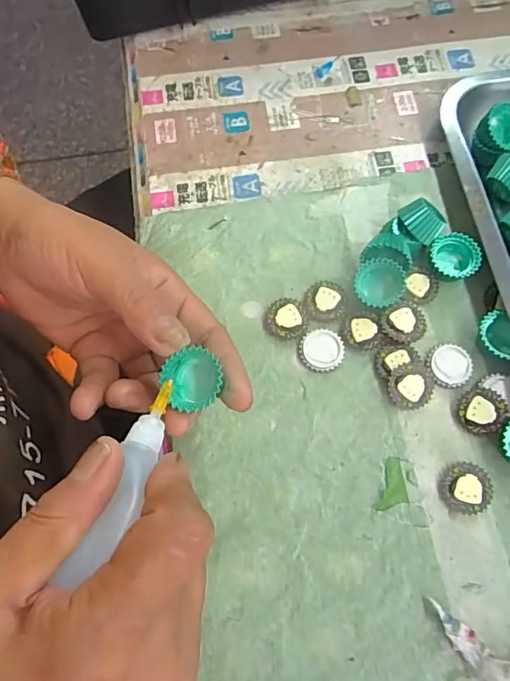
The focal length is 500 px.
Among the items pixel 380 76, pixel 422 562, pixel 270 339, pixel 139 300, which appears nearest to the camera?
pixel 139 300

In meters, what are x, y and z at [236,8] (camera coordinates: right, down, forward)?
(-0.016, -0.278, 0.415)

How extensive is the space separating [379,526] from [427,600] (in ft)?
0.14

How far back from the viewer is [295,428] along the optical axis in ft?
1.00

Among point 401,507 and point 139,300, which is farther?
point 401,507

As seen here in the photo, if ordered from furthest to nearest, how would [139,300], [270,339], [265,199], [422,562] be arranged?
[265,199] > [270,339] > [422,562] > [139,300]

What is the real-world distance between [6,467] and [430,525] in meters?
0.24

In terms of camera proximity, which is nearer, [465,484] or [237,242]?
[465,484]

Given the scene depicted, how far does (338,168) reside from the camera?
0.37 meters

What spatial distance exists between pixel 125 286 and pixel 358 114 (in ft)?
0.82

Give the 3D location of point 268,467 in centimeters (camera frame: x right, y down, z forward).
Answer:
(0.8, 7.6, 29.8)

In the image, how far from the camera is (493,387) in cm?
30.3

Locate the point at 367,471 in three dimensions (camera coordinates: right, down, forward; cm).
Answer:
(6.7, 7.8, 29.7)

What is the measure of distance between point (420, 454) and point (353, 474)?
0.04 meters

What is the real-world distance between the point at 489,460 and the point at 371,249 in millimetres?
148

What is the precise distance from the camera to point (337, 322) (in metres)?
0.33

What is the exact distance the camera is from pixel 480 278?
33.3cm

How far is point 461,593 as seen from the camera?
0.27 metres

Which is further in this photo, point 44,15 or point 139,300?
point 44,15

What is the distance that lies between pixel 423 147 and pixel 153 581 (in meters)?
0.35

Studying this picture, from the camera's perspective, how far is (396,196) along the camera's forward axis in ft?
1.19

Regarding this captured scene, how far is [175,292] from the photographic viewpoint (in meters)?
0.27

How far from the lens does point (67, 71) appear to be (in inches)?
56.65
